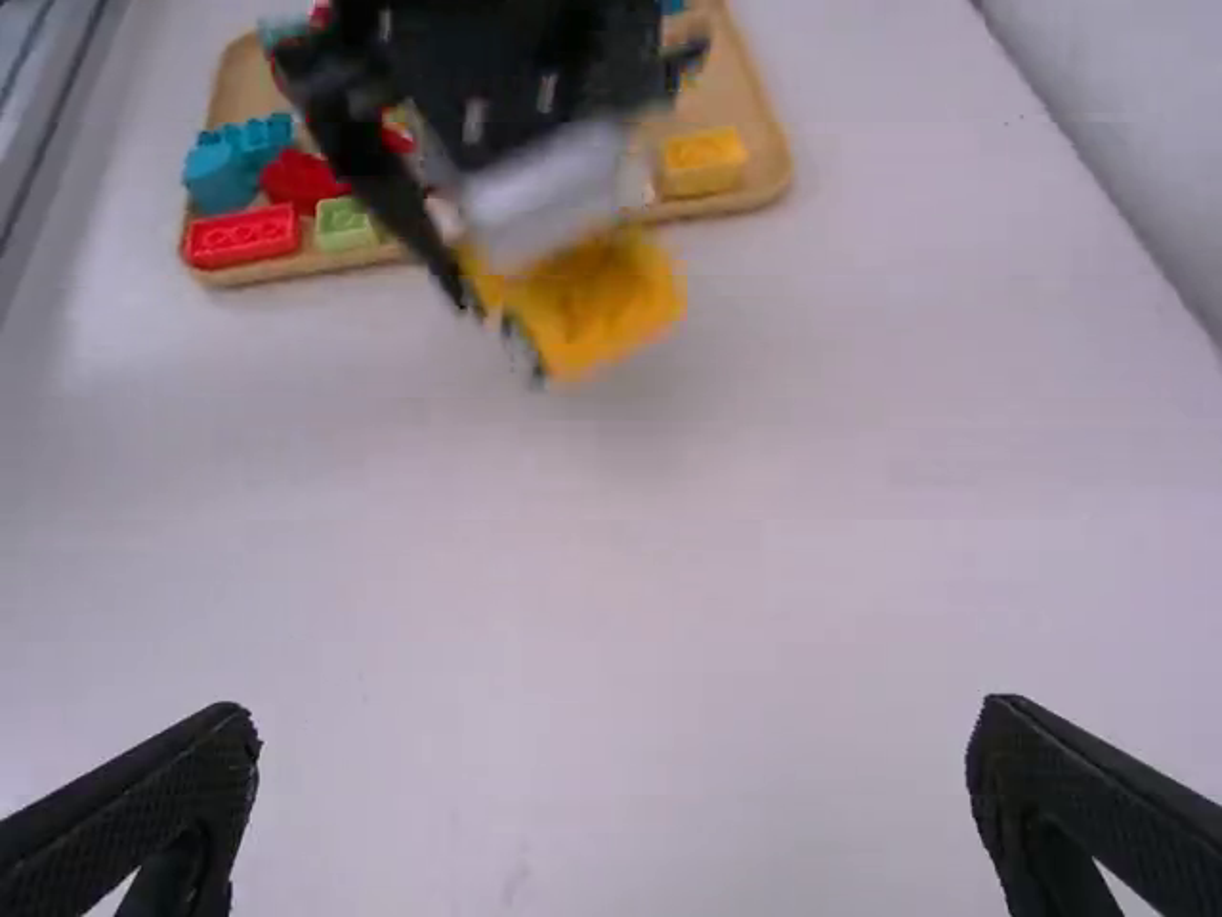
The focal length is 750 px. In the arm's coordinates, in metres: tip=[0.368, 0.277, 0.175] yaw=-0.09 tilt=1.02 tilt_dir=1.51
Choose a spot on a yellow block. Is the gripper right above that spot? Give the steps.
Yellow block: pixel (703, 165)
Where the gripper would land: (655, 875)
Error right in the picture ≈ 0.042 m
Error up in the picture ≈ 0.364 m
Picture right, in the arm's axes = (cos(yaw), sin(yaw)) = (cos(-0.09), sin(-0.09)) = (0.996, -0.090)
Picture up, in the arm's axes = (-sin(yaw), cos(yaw)) = (0.090, 0.996)
Move = error right × picture right + error up × picture up = 0.042 × (0.996, -0.090) + 0.364 × (0.090, 0.996) = (0.075, 0.359) m
Target = tip + move = (0.368, 0.277) + (0.075, 0.359) = (0.443, 0.636) m
Length of the move = √(0.075² + 0.359²) = 0.367 m
Lined up (within 0.02 m)? 0.367 ≥ 0.02, so no
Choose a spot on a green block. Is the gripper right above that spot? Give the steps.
Green block: pixel (346, 222)
Where the gripper would land: (655, 875)
Error right in the picture ≈ -0.168 m
Error up in the picture ≈ 0.335 m
Picture right, in the arm's axes = (cos(yaw), sin(yaw)) = (cos(-0.09), sin(-0.09)) = (0.996, -0.090)
Picture up, in the arm's axes = (-sin(yaw), cos(yaw)) = (0.090, 0.996)
Move = error right × picture right + error up × picture up = -0.168 × (0.996, -0.090) + 0.335 × (0.090, 0.996) = (-0.137, 0.349) m
Target = tip + move = (0.368, 0.277) + (-0.137, 0.349) = (0.231, 0.626) m
Length of the move = √((-0.137)² + 0.349²) = 0.375 m
Lined up (within 0.02 m)? 0.375 ≥ 0.02, so no
